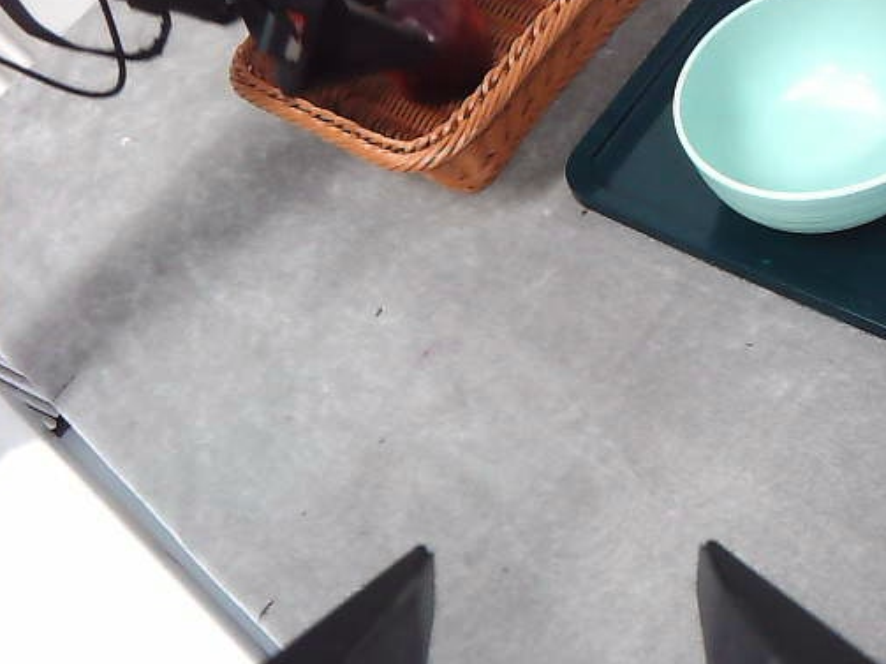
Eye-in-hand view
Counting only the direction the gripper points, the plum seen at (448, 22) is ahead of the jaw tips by 373 mm.
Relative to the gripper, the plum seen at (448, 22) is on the left.
